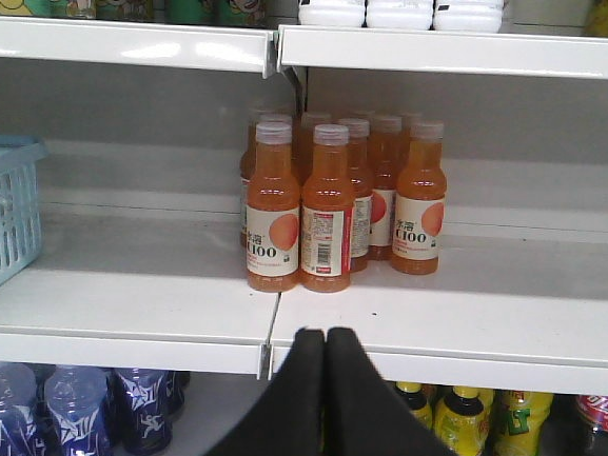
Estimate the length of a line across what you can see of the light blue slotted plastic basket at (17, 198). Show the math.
Actual size ≈ 17.0 cm
Endpoints: (17, 137), (17, 272)
Apparent size = 272 - 137 = 135 px
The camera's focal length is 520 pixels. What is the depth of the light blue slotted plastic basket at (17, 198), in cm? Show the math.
Depth = focal length × actual size / apparent size = 520 × 17.0 / 135 = 65.5 cm
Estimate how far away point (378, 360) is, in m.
0.528
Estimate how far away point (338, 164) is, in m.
0.595
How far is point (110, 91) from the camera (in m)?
0.790
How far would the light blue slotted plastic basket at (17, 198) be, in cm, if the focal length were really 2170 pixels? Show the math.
Depth = focal length × actual size / apparent size = 2170 × 17.0 / 135 = 273.3 cm
